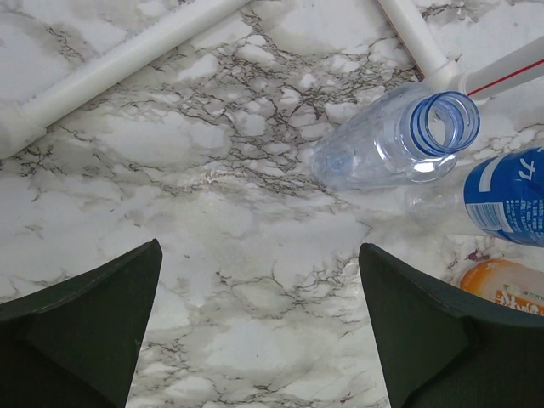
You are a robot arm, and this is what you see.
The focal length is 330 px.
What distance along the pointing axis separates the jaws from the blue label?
64 millimeters

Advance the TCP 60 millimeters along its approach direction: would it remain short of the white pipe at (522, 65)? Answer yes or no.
Yes

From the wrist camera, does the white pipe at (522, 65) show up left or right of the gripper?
Right

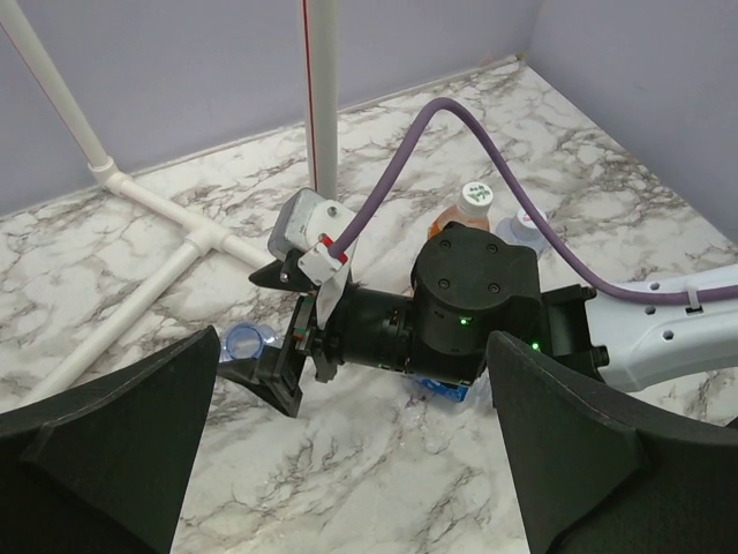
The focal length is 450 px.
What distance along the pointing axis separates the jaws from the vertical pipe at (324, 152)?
231 millimeters

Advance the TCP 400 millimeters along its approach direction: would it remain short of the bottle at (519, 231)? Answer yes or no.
No

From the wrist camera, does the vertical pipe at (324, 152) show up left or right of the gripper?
Left

